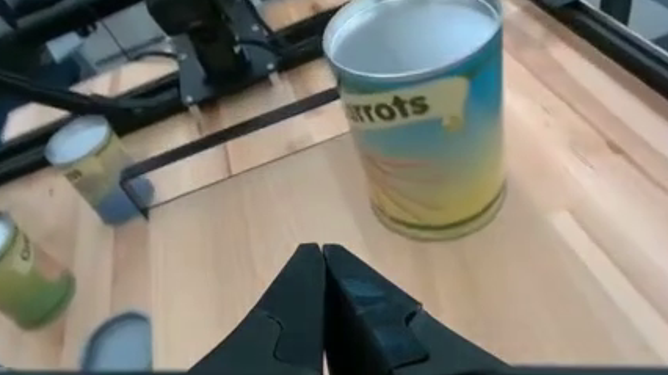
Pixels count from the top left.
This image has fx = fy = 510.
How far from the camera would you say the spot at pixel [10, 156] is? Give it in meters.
0.645 meters
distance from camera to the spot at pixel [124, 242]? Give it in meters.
0.502 meters
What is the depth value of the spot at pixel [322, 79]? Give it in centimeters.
60.3 centimeters
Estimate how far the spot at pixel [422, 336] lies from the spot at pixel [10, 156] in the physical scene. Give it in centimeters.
73.5 centimeters
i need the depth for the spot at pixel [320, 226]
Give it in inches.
10.5 inches
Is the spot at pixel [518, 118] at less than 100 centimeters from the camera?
yes
